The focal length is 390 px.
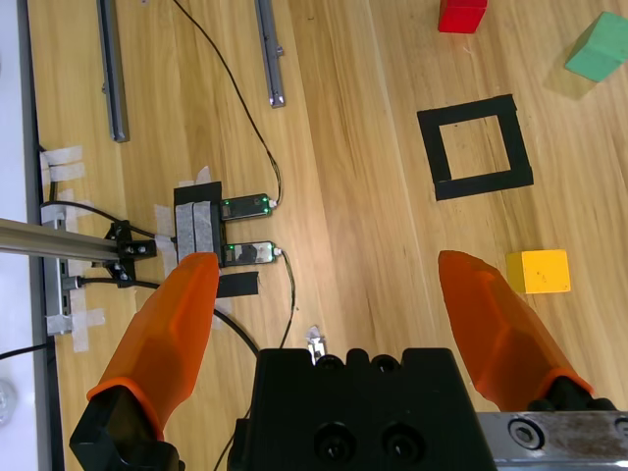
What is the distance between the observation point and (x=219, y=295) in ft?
1.37

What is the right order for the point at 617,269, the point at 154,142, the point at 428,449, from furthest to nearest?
the point at 154,142 → the point at 617,269 → the point at 428,449

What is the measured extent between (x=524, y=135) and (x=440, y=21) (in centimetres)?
15.7

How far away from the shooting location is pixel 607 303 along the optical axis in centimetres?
38.0

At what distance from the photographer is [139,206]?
0.44 meters

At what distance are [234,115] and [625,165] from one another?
42.2 cm

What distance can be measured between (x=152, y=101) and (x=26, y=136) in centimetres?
16.3

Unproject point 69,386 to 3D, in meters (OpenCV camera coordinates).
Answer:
(-0.273, 0.159, 0.424)

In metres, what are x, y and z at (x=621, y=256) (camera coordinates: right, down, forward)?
(0.311, 0.013, 0.384)

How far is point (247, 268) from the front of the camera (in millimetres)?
420

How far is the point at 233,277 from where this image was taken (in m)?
0.42

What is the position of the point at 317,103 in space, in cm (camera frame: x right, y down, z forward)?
(0.4, -15.8, 43.3)

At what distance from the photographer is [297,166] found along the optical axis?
1.400 feet

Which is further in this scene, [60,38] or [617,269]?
[60,38]

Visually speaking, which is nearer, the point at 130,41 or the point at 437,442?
the point at 437,442

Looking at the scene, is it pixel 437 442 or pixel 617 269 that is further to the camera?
pixel 617 269

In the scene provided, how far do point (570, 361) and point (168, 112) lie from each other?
510mm

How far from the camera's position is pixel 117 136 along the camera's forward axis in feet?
1.45

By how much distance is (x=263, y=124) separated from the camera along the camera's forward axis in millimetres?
436

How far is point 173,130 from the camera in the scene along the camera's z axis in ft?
1.46

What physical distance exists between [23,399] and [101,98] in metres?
0.36

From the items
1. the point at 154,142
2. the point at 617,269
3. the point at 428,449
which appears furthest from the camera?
the point at 154,142

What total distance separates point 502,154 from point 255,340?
32.9 centimetres
